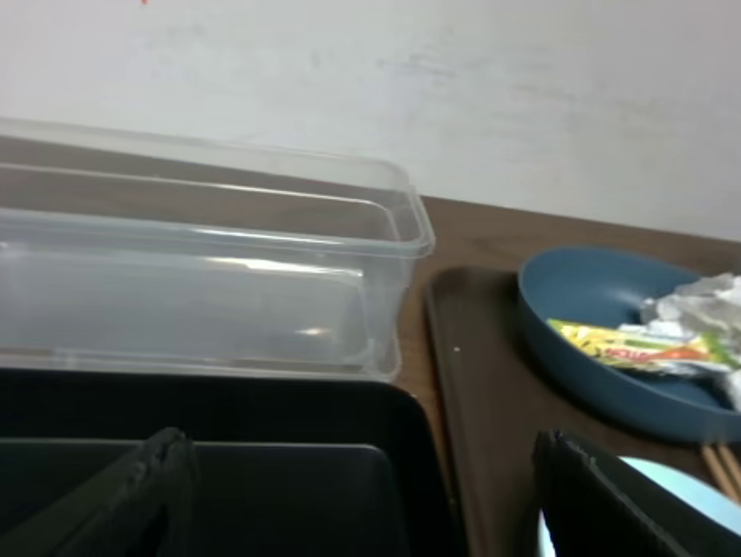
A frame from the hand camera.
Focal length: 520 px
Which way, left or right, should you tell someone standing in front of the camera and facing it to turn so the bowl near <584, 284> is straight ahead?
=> Left
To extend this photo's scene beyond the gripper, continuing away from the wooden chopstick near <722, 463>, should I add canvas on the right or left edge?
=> Left
